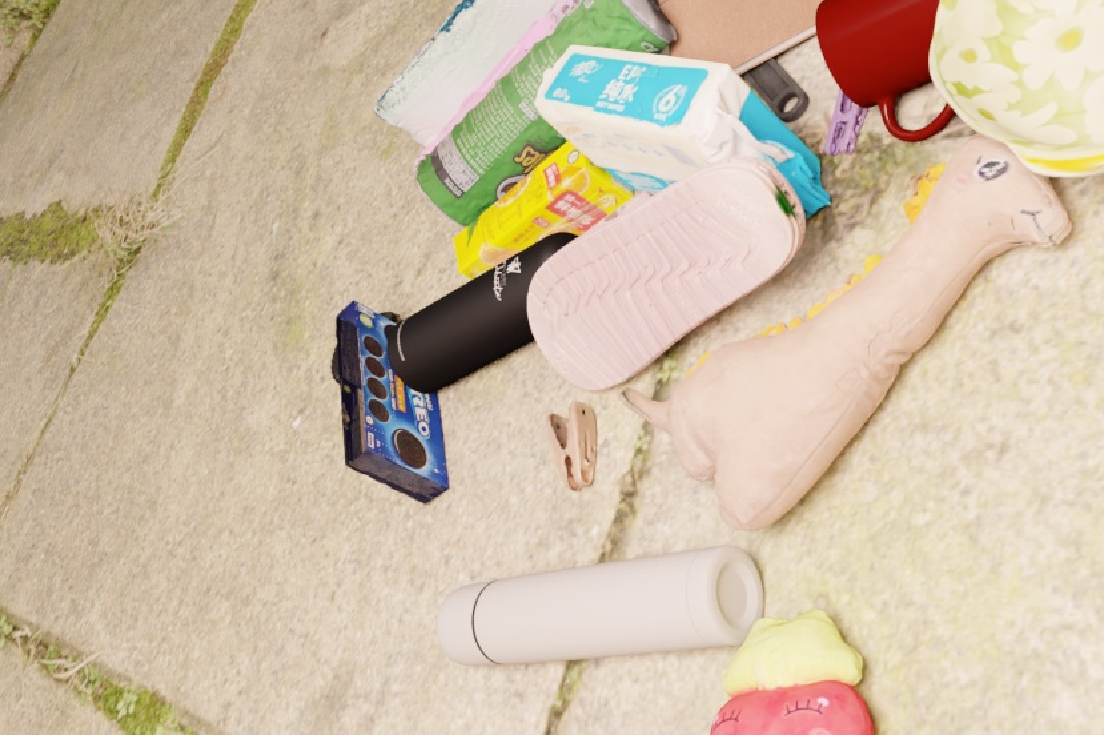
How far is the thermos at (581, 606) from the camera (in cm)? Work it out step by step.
Edges: (437, 621), (764, 594)
True size across the view ≈ 19.2 cm
Size in pixels = sqrt((764 - 437)^2 + (621 - 594)^2) = 328 px
Focal length ≈ 1220 px
Depth = focal length * true size / size in pixels = 1220 * 19.2 / 328 = 71.4 cm
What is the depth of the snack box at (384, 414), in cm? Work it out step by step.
Edges: (373, 309), (400, 491)
True size across the view ≈ 13.9 cm
Size in pixels = sqrt((400 - 373)^2 + (491 - 309)^2) = 184 px
Depth = focal length * true size / size in pixels = 1220 * 13.9 / 184 = 92.2 cm
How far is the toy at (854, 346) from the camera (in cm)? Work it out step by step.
Edges: (681, 468), (1045, 178)
True size across the view ≈ 26.2 cm
Size in pixels = sqrt((1045 - 681)^2 + (468 - 178)^2) = 465 px
Depth = focal length * true size / size in pixels = 1220 * 26.2 / 465 = 68.7 cm
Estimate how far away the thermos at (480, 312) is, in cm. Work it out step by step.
Edges: (387, 345), (575, 236)
True size across the view ≈ 15.8 cm
Size in pixels = sqrt((575 - 387)^2 + (345 - 236)^2) = 217 px
Depth = focal length * true size / size in pixels = 1220 * 15.8 / 217 = 88.8 cm
